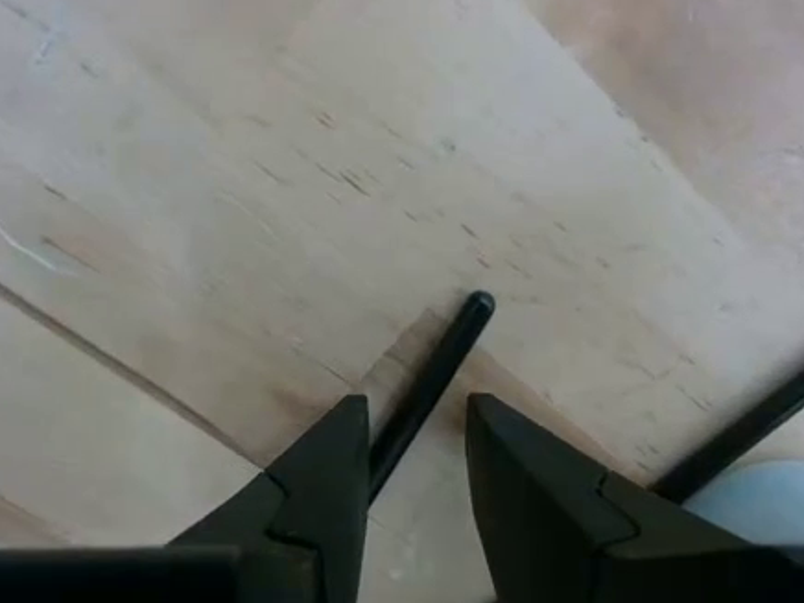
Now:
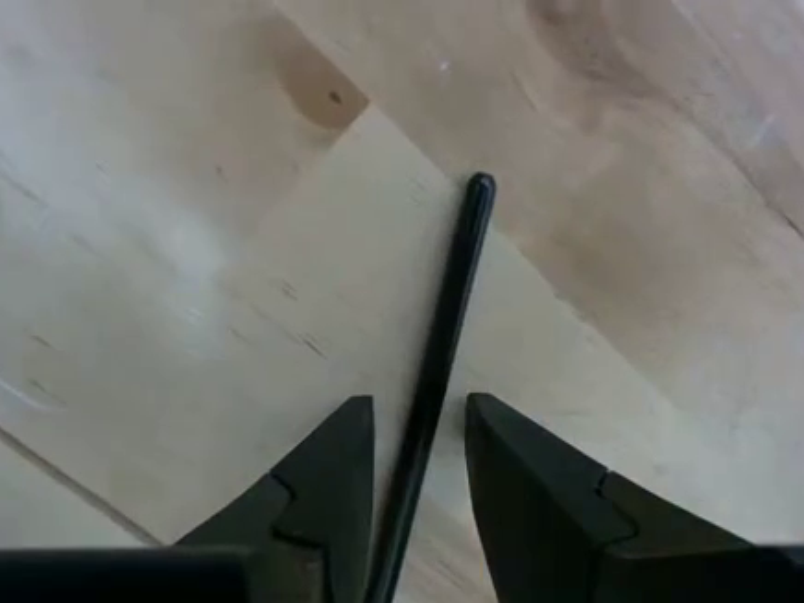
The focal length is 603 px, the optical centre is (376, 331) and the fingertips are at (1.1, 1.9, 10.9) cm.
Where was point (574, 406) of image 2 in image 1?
[634, 238]
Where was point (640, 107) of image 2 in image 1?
out of view
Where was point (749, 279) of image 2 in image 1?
out of view
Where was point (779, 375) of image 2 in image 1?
out of view
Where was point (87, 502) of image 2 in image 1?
[115, 373]
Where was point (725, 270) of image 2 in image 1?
[799, 72]
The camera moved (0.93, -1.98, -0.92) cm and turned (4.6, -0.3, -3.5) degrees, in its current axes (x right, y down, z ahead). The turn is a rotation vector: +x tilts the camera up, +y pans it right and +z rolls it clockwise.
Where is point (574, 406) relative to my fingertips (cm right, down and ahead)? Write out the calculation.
In image 1: (634, 238)
Lens distortion: small
With the camera's turn undone = (634, 238) rotated by (-4.6, 0.3, 3.5) degrees = (639, 303)
Disparity in y = 303 - 406 = -103 px
Pixels from centre = 303 - 331 = -28 px
Depth = (focal length * move down - pixels from centre * move ahead) / disparity = (603 * (-1.98) - (-28) * (-0.92)) / (-103) = (-1193.94 - 25.76) / (-103) = -1219.7 / (-103) = 11.8 cm
Right of the camera = (x - centre x) * depth / focal length = (574 - 376) * 11.8 / 603 = 3.9 cm
Down from the camera = (y - centre y) * depth / focal length = (406 - 331) * 11.8 / 603 = 1.5 cm
From the fingertips = (right, down, depth) - fingertips = (3.9, 1.5, 11.8) - (1.1, 1.9, 10.9) = (2.8, -0.4, 0.9) cm
Would the fingertips close on that exact spot? maybe
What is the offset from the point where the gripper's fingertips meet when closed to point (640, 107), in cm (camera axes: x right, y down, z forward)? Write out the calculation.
In image 1: out of view, so can't triangulate
Depth: about 10.6 cm
Right of the camera = (x - centre x) * depth / focal length = (640 - 376) * 10.6 / 603 = 4.6 cm
Down from the camera = (y - centre y) * depth / focal length = (107 - 331) * 10.6 / 603 = -3.9 cm
From the fingertips = (right, down, depth) - fingertips = (4.6, -3.9, 10.6) - (1.1, 1.9, 10.9) = (3.5, -5.8, -0.3) cm
Would the fingertips close on that exact spot? no
